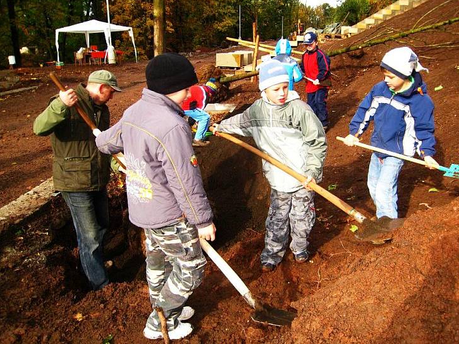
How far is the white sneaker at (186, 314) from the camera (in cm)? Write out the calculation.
Opposite edges: (189, 306), (182, 321)
True size parallel to the image plane ≈ 13.4 cm
Size in the image = sqrt((189 - 182)^2 + (321 - 306)^2) = 17 px
Focal length ≈ 360 px
Depth = focal length * true size / size in the image = 360 * 13.4 / 17 = 283.8 cm
